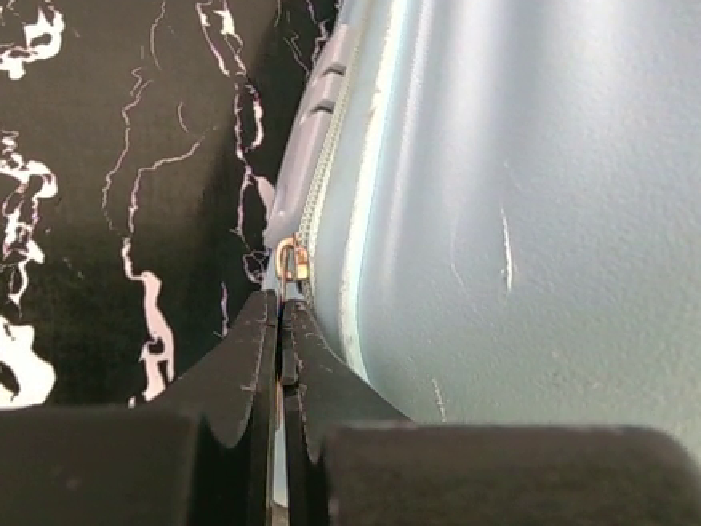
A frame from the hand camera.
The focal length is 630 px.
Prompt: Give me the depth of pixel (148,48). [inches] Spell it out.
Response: Eleven inches

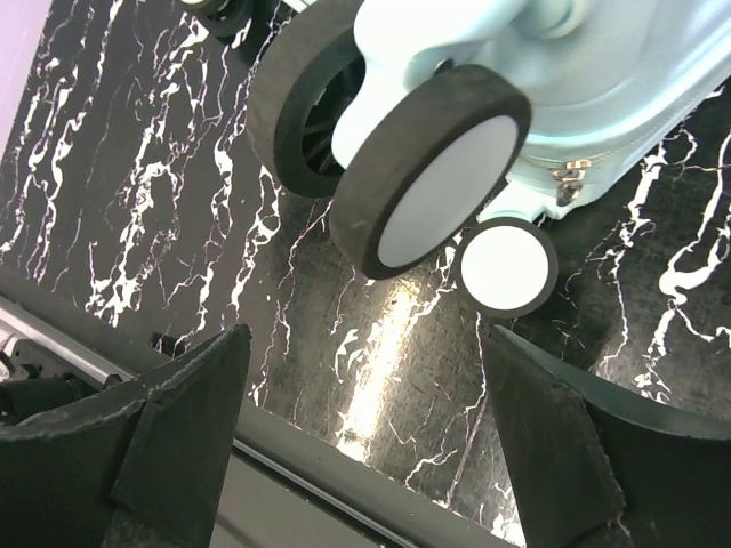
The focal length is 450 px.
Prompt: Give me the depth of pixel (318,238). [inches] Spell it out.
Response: Thirteen inches

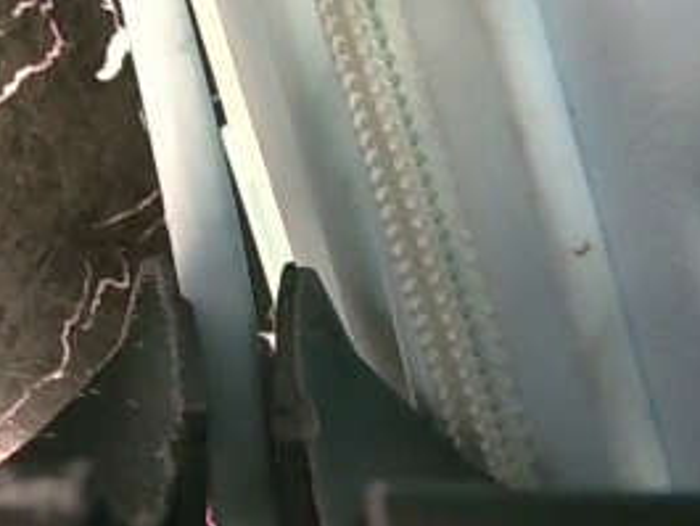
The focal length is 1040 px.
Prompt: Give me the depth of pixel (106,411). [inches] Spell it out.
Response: Four inches

